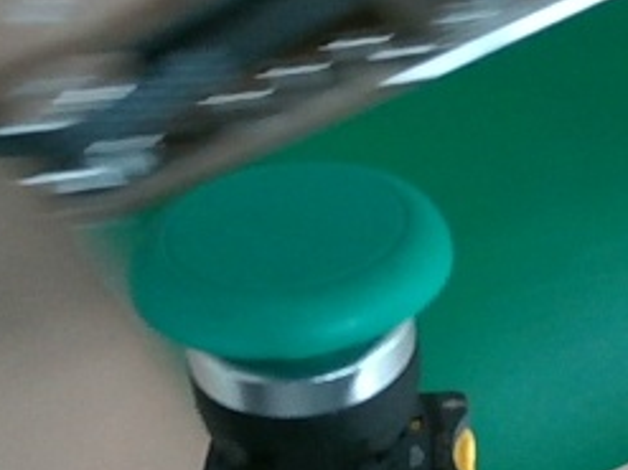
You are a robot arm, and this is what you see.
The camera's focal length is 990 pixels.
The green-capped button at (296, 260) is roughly 3.6 centimeters across.
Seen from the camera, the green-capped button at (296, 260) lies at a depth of 11.0 centimeters.
